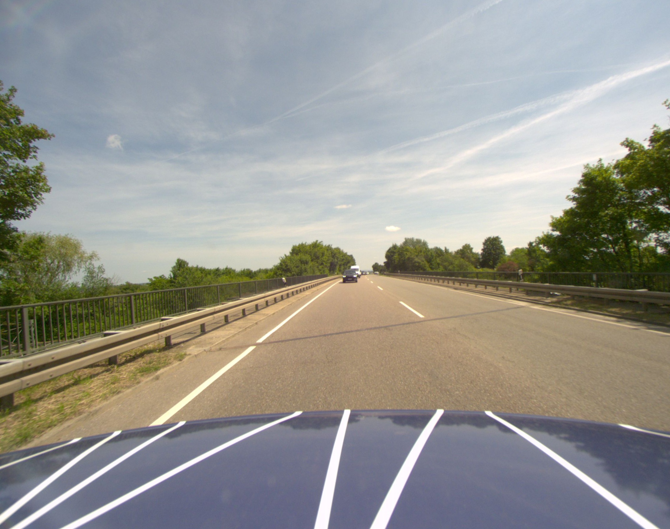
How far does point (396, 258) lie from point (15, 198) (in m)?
68.7

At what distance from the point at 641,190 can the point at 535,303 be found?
219 inches

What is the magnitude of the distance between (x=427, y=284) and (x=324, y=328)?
23.2 m

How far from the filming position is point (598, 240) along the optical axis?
38.7 ft

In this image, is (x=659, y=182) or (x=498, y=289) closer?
(x=659, y=182)

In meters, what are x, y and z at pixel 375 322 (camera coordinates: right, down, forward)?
(1.36, 1.96, 9.10)

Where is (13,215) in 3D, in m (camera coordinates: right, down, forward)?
(-7.88, -1.18, 7.18)

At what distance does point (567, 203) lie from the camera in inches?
555

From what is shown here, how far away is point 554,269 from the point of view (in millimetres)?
15071

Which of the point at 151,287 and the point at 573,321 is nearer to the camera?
the point at 573,321

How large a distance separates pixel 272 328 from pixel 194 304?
4.14 meters

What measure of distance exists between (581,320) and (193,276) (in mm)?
45785

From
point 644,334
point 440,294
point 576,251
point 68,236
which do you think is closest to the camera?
point 644,334

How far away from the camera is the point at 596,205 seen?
12.2 m

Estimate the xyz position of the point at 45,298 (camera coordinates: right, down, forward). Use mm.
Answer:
(-32207, 3873, 32209)

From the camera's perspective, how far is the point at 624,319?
24.7 ft

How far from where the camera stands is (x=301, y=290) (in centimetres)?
2023

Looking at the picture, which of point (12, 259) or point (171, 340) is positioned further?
point (12, 259)

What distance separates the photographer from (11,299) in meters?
7.57

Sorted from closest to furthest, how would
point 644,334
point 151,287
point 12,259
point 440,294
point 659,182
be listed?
point 644,334, point 12,259, point 659,182, point 440,294, point 151,287

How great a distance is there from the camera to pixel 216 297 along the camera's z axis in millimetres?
12269

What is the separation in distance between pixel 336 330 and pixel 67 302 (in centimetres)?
4187

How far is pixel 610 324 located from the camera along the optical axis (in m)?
7.31
